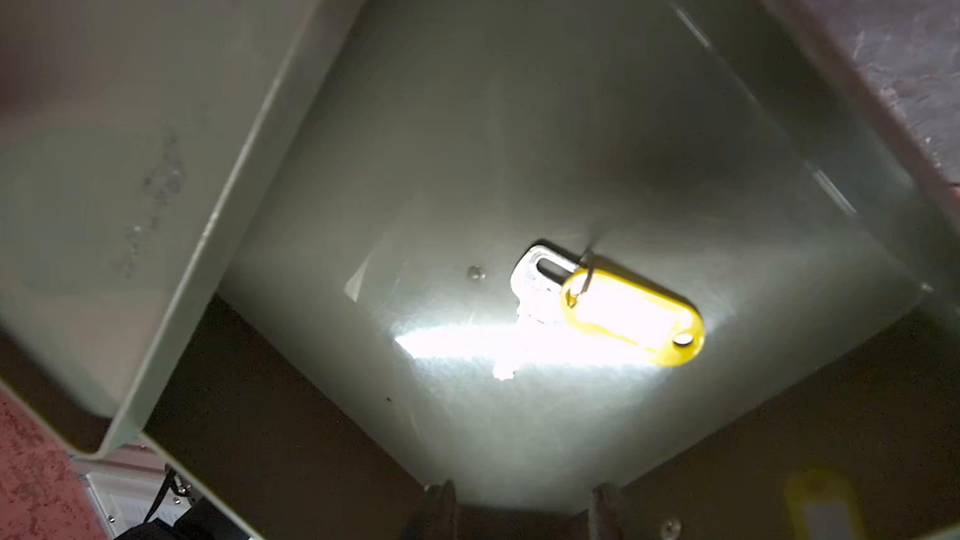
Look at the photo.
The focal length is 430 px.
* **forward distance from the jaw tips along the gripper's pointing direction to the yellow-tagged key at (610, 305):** 5.9 centimetres
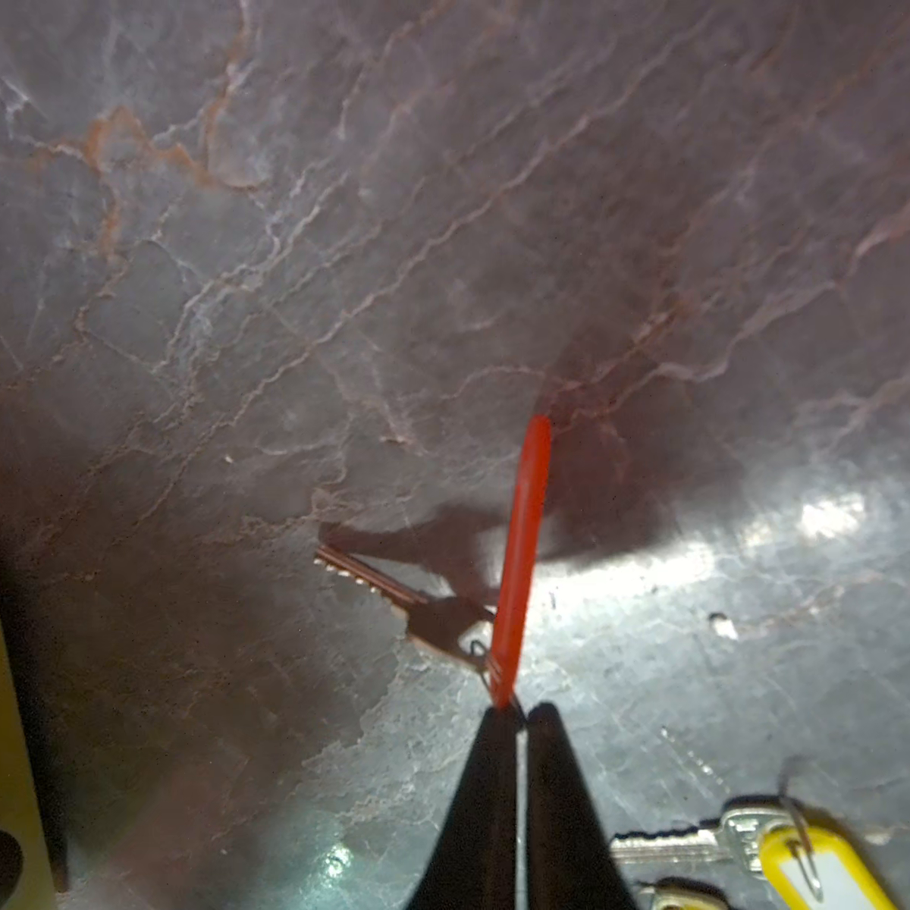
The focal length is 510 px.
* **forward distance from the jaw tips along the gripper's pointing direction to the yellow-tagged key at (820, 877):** 0.6 centimetres
